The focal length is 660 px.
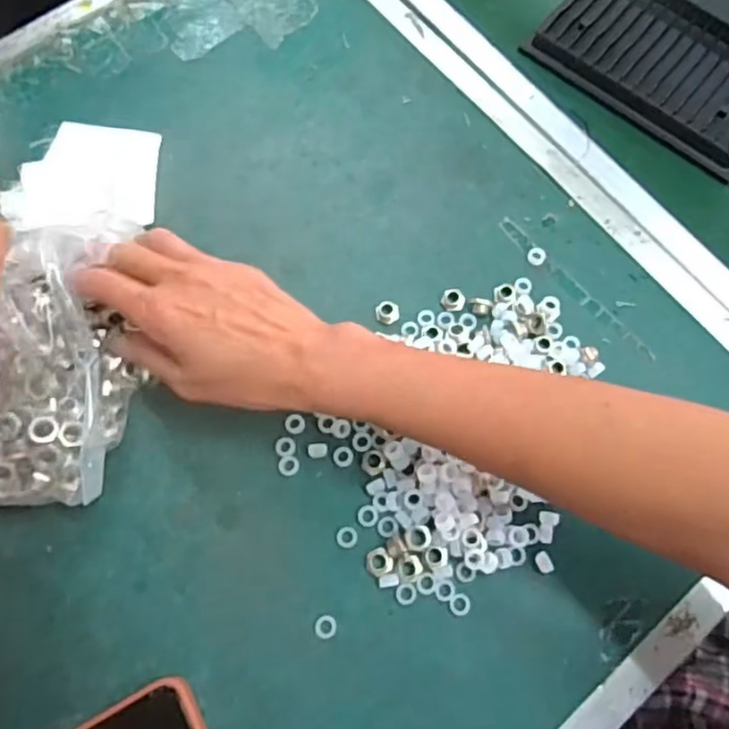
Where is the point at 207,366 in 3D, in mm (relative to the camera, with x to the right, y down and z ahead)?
(-77, 0, 340)

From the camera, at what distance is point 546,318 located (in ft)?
1.32

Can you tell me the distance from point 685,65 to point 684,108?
0.04 m

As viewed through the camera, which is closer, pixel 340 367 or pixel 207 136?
pixel 340 367

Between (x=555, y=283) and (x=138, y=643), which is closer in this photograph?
(x=138, y=643)

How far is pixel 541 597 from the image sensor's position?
0.36 m

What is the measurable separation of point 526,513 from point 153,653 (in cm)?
21.2

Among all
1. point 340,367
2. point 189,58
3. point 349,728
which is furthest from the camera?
point 189,58

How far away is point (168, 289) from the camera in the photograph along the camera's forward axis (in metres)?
0.35

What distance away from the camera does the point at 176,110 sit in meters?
0.48

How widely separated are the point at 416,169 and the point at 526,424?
0.23m

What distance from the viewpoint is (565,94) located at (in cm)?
46.3

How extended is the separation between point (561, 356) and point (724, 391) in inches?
4.01

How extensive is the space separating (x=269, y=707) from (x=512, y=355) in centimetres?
23.0

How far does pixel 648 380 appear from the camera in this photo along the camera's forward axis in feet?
1.28

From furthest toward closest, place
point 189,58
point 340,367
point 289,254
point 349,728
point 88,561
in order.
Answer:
point 189,58 > point 289,254 > point 88,561 > point 349,728 > point 340,367

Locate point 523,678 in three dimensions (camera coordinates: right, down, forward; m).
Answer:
(0.085, 0.165, 0.353)

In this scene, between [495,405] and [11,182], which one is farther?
[11,182]

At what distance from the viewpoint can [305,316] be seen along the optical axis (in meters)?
0.35

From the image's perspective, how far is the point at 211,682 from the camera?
370mm

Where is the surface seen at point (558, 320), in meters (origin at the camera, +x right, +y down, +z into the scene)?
(0.123, -0.028, 0.407)

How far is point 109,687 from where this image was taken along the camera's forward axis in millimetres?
374

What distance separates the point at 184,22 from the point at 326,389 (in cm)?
34.7
